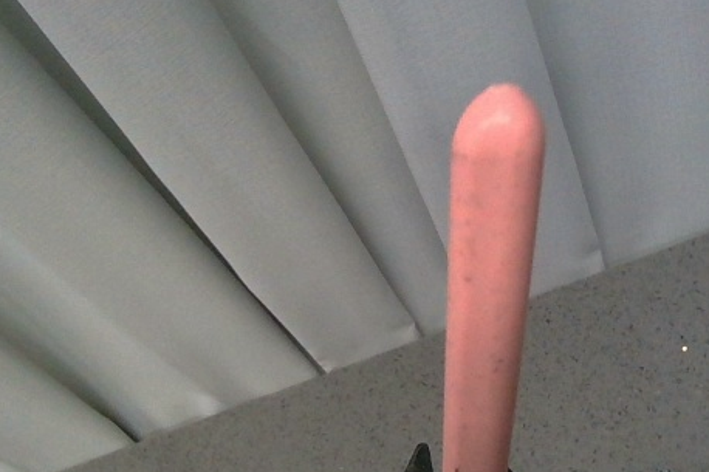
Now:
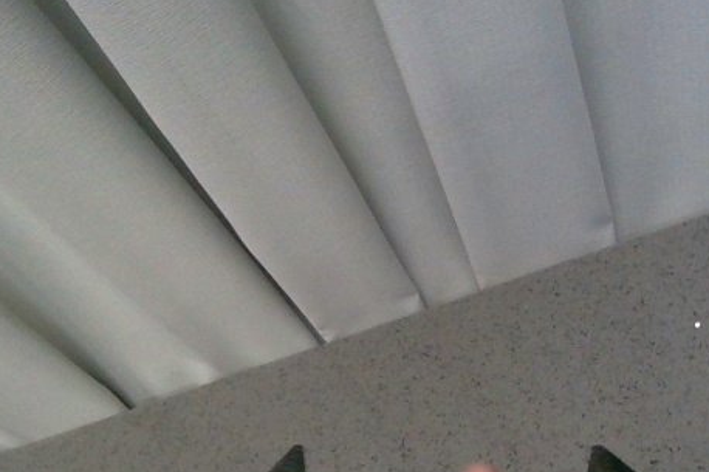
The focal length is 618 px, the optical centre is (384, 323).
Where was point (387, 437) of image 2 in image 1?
[387, 465]
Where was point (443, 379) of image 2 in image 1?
[440, 407]
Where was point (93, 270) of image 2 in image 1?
[97, 310]
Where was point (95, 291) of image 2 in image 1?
[99, 330]
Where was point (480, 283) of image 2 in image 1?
hidden
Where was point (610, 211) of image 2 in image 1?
[597, 237]
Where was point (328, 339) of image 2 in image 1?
[328, 370]
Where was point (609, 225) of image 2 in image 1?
[597, 251]
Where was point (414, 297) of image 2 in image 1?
[409, 327]
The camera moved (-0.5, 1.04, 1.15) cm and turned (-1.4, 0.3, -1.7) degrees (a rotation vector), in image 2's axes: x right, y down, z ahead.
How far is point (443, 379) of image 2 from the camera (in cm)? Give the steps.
Same point in image 1: (440, 407)
Lens distortion: small
Without the rotation = (440, 407) rotated by (1.4, -0.3, 1.7) degrees = (434, 393)
Disparity in y = 393 - 379 = 14 px
Pixels from centre = 393 - 323 = 70 px
Depth = (focal length * move down - pixels from centre * move ahead) / disparity = (618 * 1.04 - 70 * 1.15) / 14 = (642.72 - 80.5) / 14 = 562.22 / 14 = 40.2 cm
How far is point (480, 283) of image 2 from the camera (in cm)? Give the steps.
Same point in image 1: hidden, so can't triangulate
Estimated depth ≈ 44.3 cm
